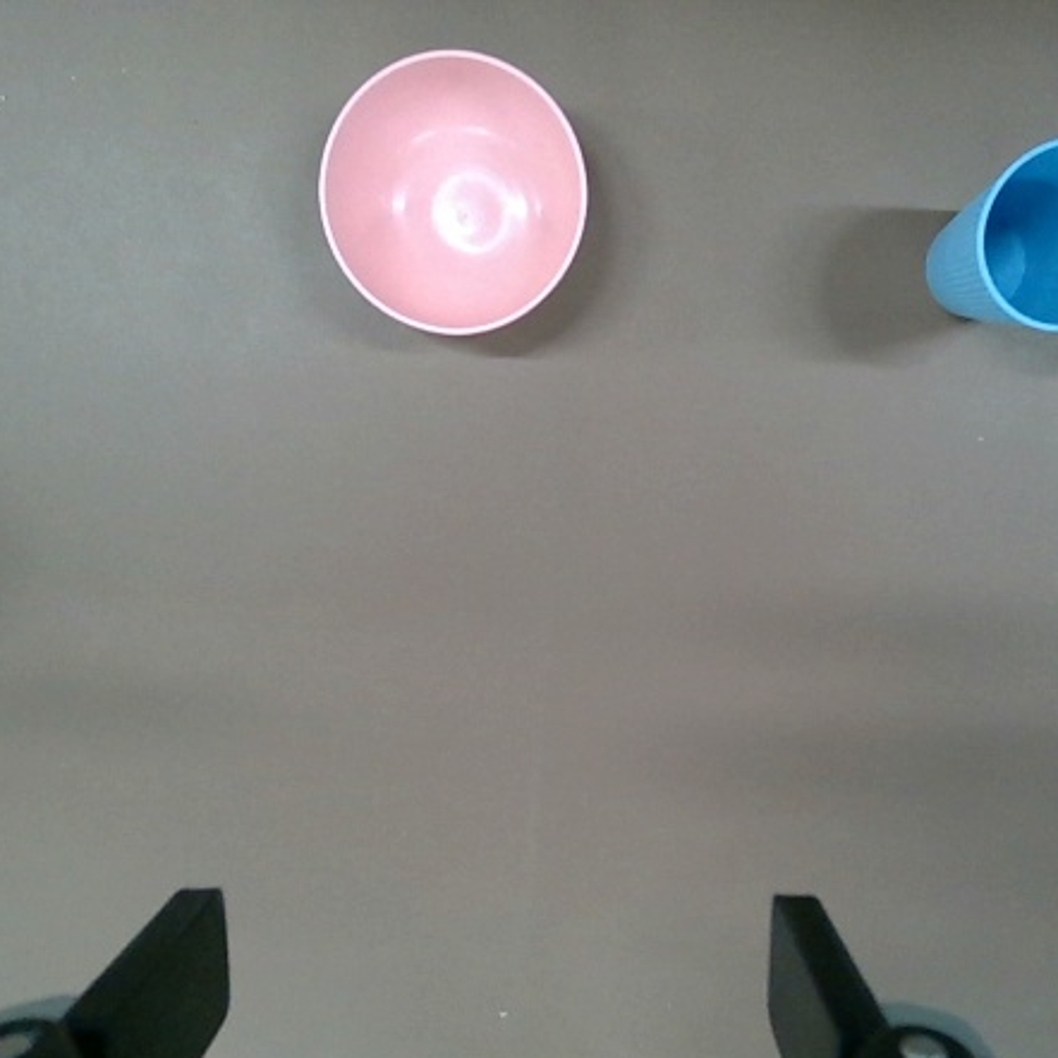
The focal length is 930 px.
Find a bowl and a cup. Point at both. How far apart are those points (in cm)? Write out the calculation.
Bowl: at (453, 185), depth ≈ 50.0 cm
Cup: at (1054, 250), depth ≈ 48.2 cm
Gap in the image plane ≈ 32.0 cm
Depth gap = 50.0 - 48.2 = 1.8 cm
Straight-line distance = √(gap in the image plane² + depth gap²) = √(32.0² + 1.8²) = 32.1 cm
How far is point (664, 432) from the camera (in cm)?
53.8
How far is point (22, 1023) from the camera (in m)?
0.11
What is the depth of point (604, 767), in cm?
58.1
